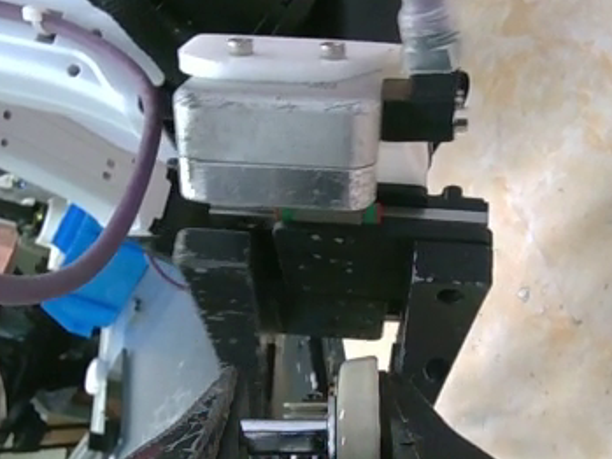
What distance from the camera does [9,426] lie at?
10.265 ft

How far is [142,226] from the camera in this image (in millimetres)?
584

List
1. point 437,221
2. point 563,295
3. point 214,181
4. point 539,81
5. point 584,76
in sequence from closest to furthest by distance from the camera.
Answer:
point 214,181, point 437,221, point 563,295, point 584,76, point 539,81

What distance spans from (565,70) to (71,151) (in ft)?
1.163

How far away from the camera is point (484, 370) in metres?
0.386

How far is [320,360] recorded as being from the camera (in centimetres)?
54.8

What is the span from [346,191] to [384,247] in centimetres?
5.4

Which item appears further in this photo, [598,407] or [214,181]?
[598,407]

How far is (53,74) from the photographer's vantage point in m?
0.319

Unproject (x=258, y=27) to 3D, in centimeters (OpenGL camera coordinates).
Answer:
(-1.5, 6.4, -22.6)

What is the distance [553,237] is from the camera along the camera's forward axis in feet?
1.230

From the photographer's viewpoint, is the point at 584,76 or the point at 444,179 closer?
the point at 584,76

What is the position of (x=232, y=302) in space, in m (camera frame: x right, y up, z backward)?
(-0.021, -0.021, -0.198)

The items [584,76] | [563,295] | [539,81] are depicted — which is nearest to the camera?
[563,295]

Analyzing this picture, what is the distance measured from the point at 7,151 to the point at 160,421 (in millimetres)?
418

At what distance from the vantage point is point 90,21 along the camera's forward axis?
1.034ft

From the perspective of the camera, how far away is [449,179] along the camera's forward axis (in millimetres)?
479

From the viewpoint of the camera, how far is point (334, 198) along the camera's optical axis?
0.143 m

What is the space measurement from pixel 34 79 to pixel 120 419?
0.715 meters

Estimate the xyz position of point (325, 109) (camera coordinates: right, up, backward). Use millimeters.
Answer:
(4, 23, -134)

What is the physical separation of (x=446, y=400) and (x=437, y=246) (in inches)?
9.69

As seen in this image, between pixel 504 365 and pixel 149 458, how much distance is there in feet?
1.036

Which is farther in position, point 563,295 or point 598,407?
point 563,295
